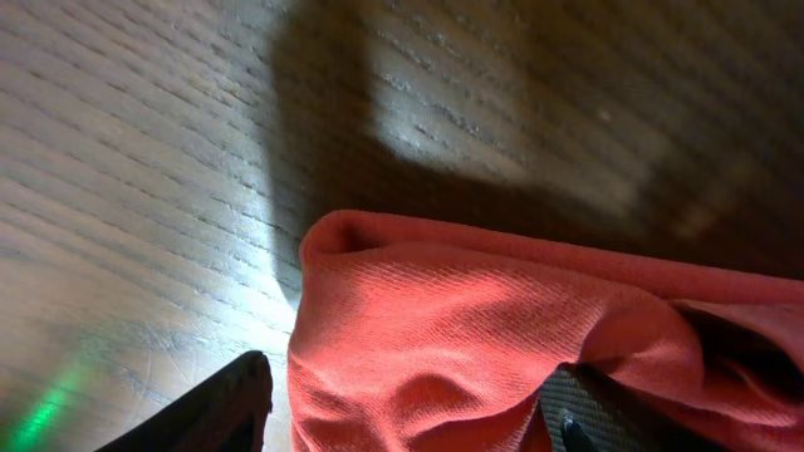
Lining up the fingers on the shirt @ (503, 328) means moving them 2cm to the right and 2cm up.
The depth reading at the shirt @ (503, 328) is 8cm.
